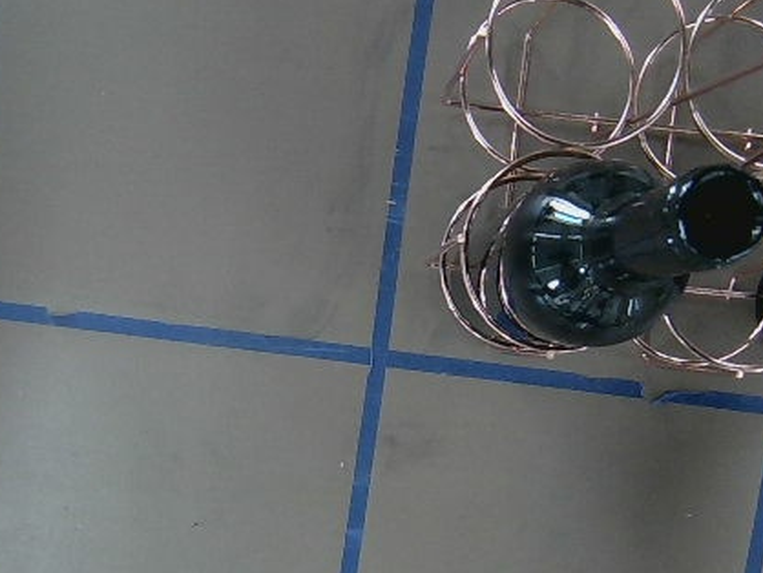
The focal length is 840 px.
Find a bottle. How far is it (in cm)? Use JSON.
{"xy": [597, 250], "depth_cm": 29.1}
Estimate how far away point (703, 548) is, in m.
0.50
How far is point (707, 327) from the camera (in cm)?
48.5
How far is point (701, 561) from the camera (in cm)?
50.0
